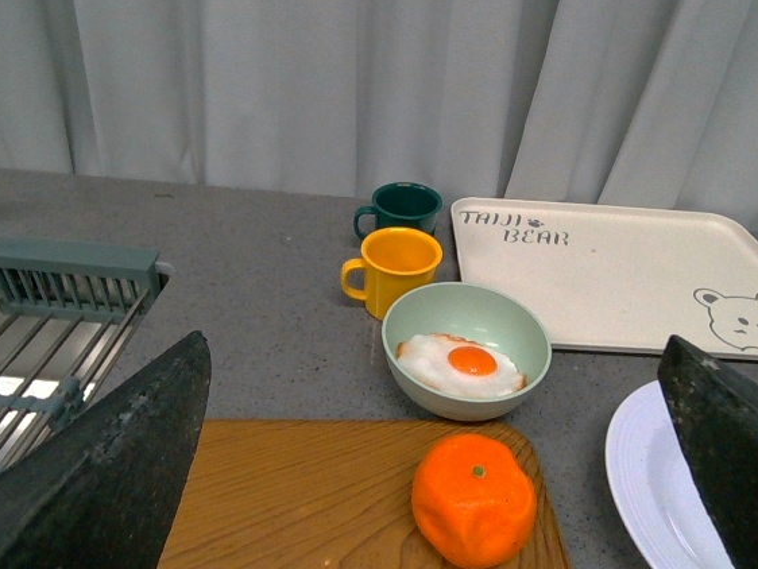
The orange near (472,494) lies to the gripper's right.
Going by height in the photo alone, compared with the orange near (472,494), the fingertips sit higher.
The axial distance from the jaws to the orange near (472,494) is 12 cm.
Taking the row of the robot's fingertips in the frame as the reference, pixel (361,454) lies below it.
